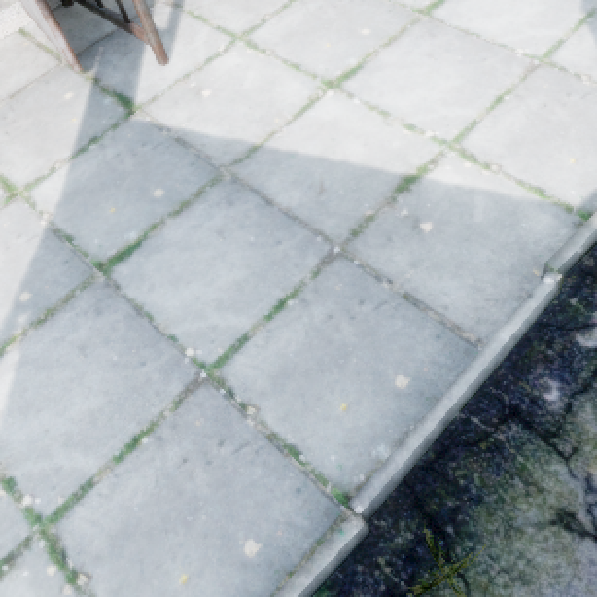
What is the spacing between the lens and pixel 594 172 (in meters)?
3.48

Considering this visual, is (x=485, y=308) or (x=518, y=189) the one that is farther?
(x=518, y=189)

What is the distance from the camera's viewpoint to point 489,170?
3.62 m

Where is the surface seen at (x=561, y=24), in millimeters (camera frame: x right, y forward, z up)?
(1871, 4205, 1956)

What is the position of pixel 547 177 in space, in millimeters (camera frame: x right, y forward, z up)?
(1455, 3519, 712)

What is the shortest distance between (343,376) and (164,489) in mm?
978

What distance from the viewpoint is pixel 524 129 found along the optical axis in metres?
3.75

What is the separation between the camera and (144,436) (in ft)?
10.2

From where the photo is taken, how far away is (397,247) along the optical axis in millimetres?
3442

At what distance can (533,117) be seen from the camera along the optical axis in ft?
12.4

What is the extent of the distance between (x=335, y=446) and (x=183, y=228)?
1.65 m

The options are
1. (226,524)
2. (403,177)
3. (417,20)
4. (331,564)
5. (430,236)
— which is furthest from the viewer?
(417,20)

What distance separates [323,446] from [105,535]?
41.0 inches

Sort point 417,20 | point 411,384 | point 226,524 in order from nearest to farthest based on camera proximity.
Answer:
point 226,524 < point 411,384 < point 417,20

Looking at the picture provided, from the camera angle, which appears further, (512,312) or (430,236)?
(430,236)

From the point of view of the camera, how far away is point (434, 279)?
3.30 m

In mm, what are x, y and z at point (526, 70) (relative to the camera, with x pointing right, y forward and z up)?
(1537, 4016, 1540)

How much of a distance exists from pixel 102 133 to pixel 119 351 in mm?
1807

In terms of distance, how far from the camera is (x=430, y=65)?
4.20 meters

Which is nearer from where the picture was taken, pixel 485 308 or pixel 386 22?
pixel 485 308

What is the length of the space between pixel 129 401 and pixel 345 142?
80.2 inches

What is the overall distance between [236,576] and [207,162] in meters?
2.48

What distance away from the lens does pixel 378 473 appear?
106 inches
